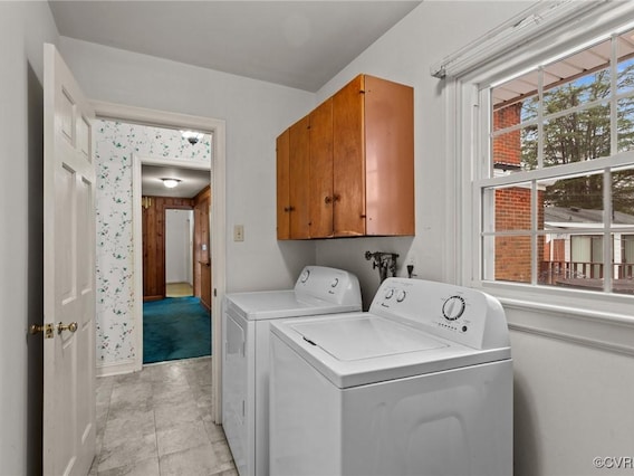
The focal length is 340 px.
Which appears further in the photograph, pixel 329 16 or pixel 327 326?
pixel 329 16

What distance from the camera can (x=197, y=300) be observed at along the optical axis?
7266 millimetres

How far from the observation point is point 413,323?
4.63 feet

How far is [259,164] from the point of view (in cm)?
252

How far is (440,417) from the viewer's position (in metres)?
1.03

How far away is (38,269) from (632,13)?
7.77 feet

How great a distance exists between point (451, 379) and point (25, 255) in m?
1.63

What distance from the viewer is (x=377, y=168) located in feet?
5.37

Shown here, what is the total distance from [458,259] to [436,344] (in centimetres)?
50

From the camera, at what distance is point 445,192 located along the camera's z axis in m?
1.60

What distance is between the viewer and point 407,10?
5.84ft

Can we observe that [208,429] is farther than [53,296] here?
Yes

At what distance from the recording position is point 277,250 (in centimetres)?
259

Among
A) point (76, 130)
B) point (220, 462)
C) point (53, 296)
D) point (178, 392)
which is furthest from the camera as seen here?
point (178, 392)

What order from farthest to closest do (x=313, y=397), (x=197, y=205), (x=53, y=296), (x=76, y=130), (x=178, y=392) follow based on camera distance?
(x=197, y=205) → (x=178, y=392) → (x=76, y=130) → (x=53, y=296) → (x=313, y=397)

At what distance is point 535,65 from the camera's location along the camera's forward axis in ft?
4.37

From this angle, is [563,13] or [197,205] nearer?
[563,13]

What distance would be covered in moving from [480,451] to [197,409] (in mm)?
2081

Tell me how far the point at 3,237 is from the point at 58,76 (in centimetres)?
72

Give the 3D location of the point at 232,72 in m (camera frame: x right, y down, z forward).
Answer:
(-0.59, -1.16, 2.40)

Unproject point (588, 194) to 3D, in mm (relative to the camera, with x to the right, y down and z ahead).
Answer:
(927, -147, 1205)

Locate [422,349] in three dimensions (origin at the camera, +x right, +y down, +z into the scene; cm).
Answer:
(34, 36, 113)

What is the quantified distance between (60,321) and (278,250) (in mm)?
1453
